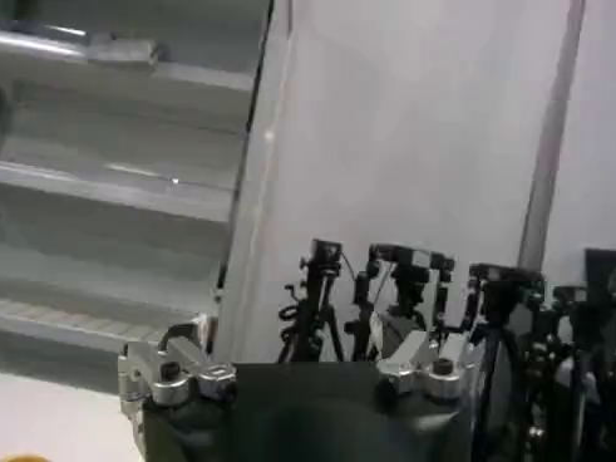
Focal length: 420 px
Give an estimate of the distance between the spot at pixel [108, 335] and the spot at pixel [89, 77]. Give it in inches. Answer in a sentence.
The distance of the spot at pixel [108, 335] from the spot at pixel [89, 77] is about 28.6in.
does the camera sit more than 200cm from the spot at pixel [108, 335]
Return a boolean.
False
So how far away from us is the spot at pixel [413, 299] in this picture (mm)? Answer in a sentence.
The spot at pixel [413, 299] appears at a camera distance of 1201mm.
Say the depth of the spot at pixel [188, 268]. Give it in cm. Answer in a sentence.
The spot at pixel [188, 268] is at a depth of 136.9cm.
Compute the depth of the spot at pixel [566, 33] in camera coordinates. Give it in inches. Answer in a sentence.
The spot at pixel [566, 33] appears at a camera distance of 66.6in.
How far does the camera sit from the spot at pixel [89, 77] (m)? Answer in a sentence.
From where the picture was taken, the spot at pixel [89, 77] is about 1.149m away.
